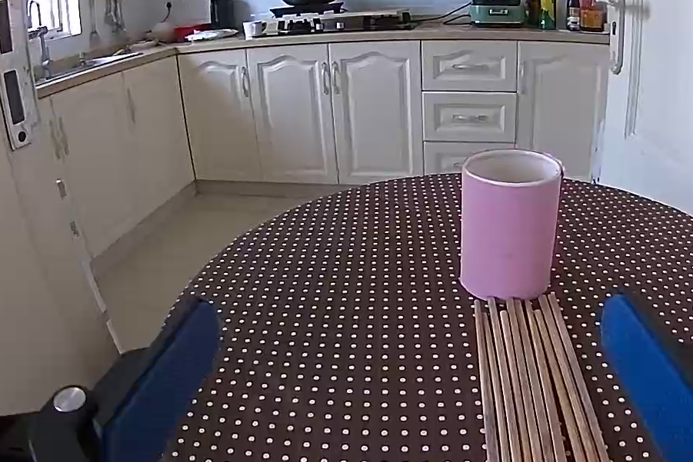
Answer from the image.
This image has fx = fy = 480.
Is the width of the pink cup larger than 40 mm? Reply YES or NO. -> YES
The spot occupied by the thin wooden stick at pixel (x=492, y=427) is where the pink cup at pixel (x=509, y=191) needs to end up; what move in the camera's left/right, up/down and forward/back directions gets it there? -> left by 21 mm, down by 141 mm and back by 81 mm
